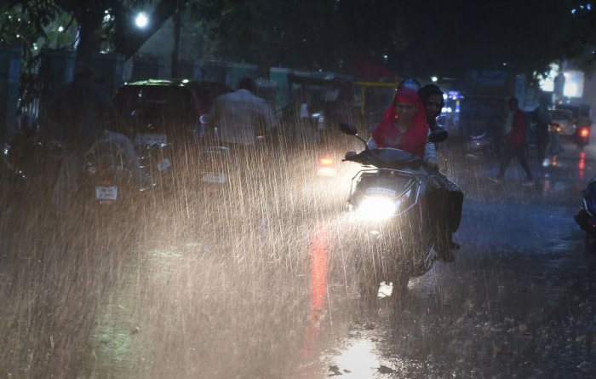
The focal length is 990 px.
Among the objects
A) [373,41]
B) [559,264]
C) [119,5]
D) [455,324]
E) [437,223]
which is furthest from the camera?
[373,41]

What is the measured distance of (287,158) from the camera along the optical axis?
15.8 metres

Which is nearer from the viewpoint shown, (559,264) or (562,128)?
(559,264)

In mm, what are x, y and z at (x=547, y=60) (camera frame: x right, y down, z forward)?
(11101, -5749, 44000)

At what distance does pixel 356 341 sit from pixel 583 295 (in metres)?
3.18

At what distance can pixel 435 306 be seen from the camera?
7883mm

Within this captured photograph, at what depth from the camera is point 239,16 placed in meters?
26.0

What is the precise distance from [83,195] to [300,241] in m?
2.60

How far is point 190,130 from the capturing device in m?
13.4

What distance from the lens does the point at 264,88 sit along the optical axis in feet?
93.8

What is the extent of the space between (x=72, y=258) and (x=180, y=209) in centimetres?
340

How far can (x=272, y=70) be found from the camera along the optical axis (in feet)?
122

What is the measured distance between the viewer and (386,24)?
3866 cm

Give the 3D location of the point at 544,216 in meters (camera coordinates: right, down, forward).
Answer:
(3.88, 0.43, 15.61)

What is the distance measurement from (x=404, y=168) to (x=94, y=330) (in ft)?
9.63

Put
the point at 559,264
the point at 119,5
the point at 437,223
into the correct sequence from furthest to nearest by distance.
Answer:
the point at 119,5
the point at 559,264
the point at 437,223

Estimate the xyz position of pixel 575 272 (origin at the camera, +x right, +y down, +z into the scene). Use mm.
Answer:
(2877, 857, 10281)

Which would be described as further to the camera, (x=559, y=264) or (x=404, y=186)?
(x=559, y=264)

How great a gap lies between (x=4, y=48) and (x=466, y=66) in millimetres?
27927

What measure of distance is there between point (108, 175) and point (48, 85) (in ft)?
35.0

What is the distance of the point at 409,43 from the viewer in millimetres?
39250

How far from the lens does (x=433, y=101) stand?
9.56m

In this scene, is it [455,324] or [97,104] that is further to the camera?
[97,104]
